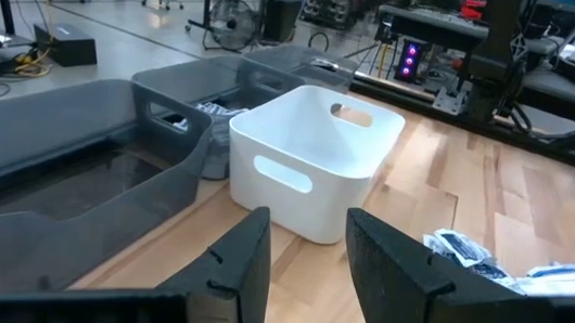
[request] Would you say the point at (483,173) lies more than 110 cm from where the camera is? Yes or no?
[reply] no
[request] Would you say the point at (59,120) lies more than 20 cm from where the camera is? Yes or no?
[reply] yes
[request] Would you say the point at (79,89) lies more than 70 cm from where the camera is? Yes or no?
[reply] no
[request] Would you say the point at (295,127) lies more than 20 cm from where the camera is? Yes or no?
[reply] yes
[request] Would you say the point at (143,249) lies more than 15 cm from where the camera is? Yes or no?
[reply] yes
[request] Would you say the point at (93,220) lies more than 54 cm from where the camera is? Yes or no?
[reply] no
